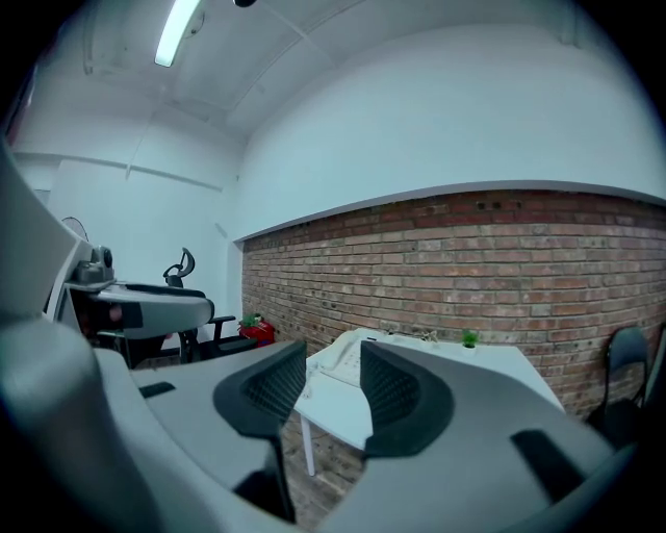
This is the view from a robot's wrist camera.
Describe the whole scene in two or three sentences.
A wide-angle view shows an office-like room with white upper walls and a stretch of exposed brick. A white table stands near the bricks with a small green plant on it, and there are dark chairs to the left and right. Pale gripper parts with dark ribbed fingertips fill much of the foreground.

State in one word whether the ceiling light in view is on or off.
On

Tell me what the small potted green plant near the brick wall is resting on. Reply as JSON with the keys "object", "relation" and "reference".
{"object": "small potted green plant", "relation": "on", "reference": "white table"}

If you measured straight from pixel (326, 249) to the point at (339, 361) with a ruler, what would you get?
The Euclidean distance from pixel (326, 249) to the point at (339, 361) measures 717 millimetres.

